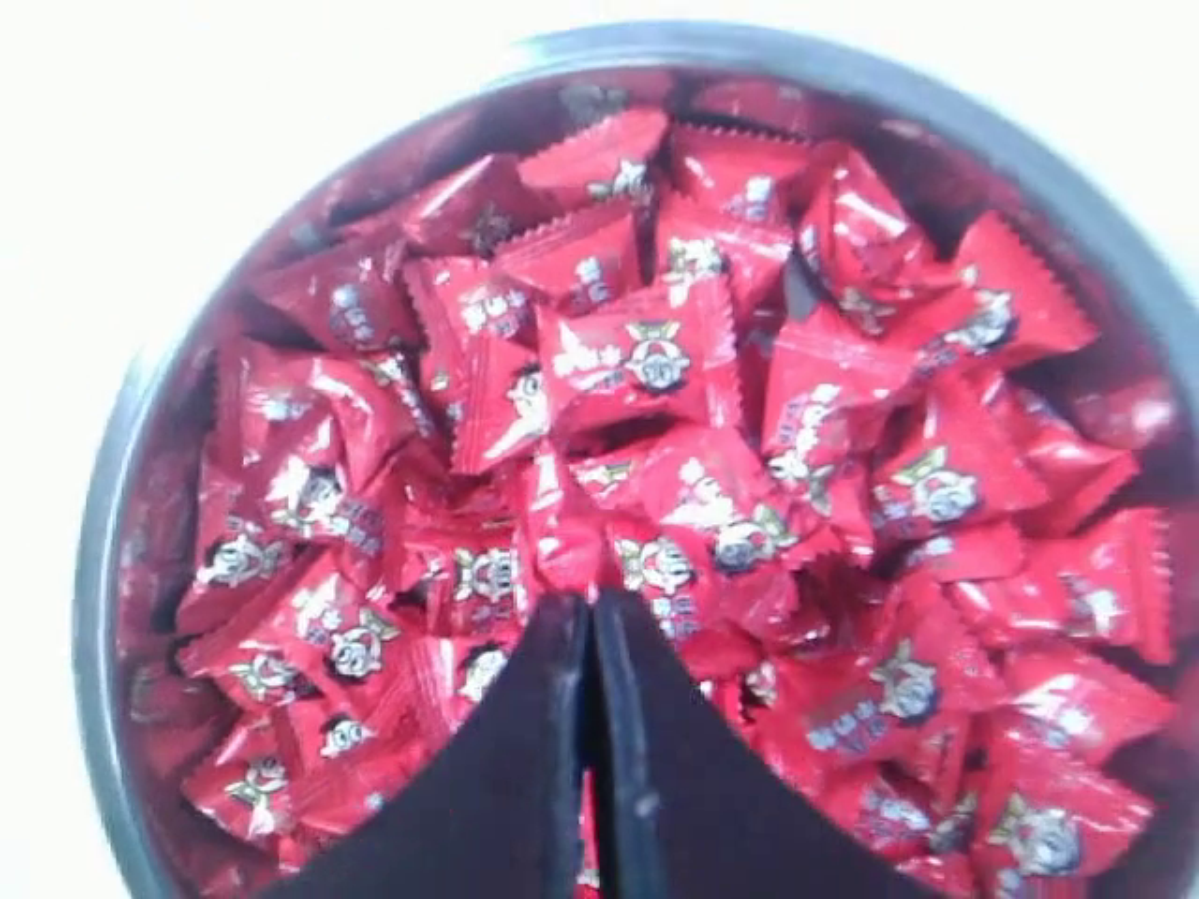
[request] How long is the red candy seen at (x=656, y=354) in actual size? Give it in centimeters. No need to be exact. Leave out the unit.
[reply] 4
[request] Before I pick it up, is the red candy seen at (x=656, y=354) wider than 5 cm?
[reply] No
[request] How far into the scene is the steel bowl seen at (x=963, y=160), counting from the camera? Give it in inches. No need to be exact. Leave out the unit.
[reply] 7
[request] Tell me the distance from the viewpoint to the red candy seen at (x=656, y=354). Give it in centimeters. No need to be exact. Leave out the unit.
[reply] 18
